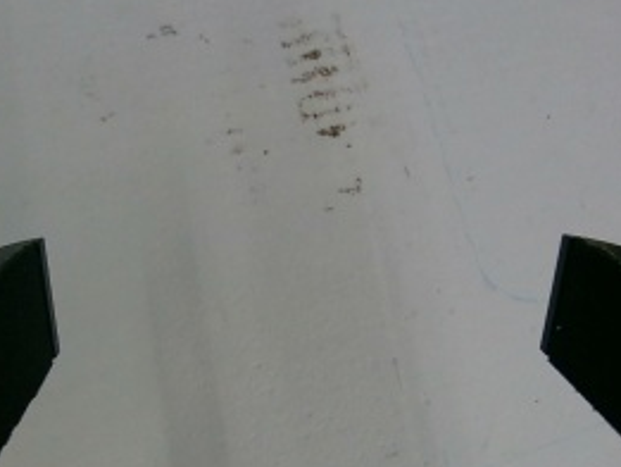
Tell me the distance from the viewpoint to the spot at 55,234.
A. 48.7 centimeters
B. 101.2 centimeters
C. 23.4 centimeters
C.
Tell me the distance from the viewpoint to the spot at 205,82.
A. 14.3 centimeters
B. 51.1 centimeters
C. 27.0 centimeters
C.
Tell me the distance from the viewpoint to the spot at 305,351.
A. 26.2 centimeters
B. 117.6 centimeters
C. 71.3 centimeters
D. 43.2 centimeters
A.
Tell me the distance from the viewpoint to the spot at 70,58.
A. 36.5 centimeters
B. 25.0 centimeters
B.
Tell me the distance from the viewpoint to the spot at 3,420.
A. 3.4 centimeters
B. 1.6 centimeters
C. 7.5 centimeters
C.
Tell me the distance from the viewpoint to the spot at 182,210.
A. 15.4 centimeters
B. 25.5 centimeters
B.
